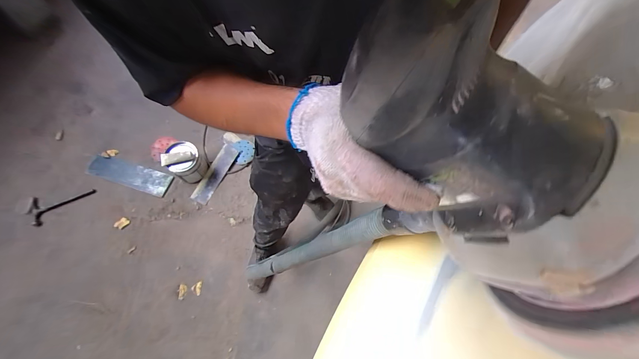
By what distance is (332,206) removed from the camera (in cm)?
109.7

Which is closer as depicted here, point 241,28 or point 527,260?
point 527,260

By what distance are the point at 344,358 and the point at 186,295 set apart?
2.951 feet

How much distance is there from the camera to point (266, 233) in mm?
862

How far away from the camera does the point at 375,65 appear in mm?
108

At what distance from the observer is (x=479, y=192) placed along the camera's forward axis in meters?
0.134

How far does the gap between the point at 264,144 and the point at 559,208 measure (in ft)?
1.519

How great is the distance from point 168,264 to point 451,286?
3.414ft

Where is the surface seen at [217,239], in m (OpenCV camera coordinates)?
(-0.409, 0.238, 1.103)

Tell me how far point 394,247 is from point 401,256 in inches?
0.67

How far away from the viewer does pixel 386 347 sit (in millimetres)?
284

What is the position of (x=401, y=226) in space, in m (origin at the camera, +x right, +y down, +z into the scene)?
(0.081, 0.046, 0.274)

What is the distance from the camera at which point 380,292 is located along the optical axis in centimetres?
33.4

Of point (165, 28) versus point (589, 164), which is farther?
point (165, 28)

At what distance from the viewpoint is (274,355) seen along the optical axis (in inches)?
36.55

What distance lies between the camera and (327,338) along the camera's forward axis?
0.344m

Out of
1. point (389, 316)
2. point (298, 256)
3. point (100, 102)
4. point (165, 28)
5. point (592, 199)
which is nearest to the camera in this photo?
point (592, 199)

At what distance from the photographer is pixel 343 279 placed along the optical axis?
98.5 centimetres

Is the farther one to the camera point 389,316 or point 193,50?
point 389,316

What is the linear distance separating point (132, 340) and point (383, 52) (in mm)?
1187

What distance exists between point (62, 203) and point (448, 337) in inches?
58.31

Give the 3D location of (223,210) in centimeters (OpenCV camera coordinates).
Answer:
(-38.9, 12.6, 112.1)

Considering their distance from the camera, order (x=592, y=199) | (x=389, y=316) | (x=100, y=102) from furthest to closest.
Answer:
1. (x=100, y=102)
2. (x=389, y=316)
3. (x=592, y=199)
